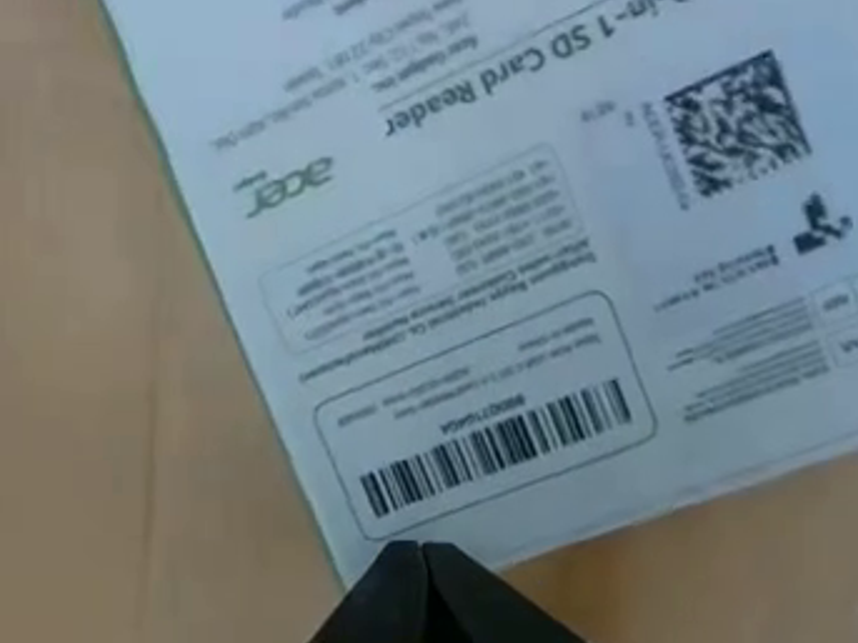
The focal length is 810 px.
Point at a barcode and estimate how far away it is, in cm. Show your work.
Pixel: (499, 446)
Edge pixels: (365, 497), (625, 400)
Apparent size = √((625 - 365)² + (497 - 400)²) = 278 px
Actual size ≈ 3.4 cm
Depth = focal length × actual size / apparent size = 810 × 3.4 / 278 = 9.9 cm
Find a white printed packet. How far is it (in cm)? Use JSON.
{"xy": [611, 256], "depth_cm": 9.8}
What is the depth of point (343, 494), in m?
0.106
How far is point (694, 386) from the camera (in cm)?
9.7
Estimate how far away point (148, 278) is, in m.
0.124
